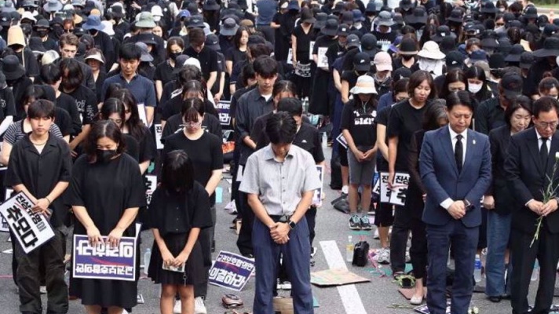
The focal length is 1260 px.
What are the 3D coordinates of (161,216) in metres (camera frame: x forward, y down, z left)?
(10.19, 0.48, 0.95)

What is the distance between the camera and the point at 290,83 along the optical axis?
39.9 feet

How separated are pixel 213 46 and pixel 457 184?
25.3ft

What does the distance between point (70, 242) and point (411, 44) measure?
16.7ft

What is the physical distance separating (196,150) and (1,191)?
10.6 ft

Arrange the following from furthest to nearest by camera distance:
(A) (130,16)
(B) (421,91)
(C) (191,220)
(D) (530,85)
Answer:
(A) (130,16)
(D) (530,85)
(B) (421,91)
(C) (191,220)

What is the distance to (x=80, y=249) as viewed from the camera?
10.1 metres

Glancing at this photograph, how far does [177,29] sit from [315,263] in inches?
380

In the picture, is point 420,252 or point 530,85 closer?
point 420,252

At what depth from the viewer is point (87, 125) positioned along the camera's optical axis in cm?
1315

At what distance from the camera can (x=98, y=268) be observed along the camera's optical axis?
10114 millimetres

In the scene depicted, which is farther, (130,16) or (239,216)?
(130,16)

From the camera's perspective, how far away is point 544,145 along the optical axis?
35.5ft

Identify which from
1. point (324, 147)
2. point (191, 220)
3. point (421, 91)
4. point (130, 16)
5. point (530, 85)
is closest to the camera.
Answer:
point (191, 220)

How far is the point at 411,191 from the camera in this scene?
11.8 m

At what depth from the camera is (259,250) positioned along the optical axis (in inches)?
399

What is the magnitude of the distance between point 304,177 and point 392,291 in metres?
2.31

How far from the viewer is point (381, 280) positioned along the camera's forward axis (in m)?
12.3

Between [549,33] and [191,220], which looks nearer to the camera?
[191,220]

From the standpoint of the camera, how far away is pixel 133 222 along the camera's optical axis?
10.3m

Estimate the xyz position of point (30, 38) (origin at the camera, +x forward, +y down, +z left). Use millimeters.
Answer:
(18338, -1727, 3620)

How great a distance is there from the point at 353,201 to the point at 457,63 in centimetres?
221

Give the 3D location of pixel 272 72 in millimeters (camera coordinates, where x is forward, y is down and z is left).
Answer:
(12734, -852, 67)
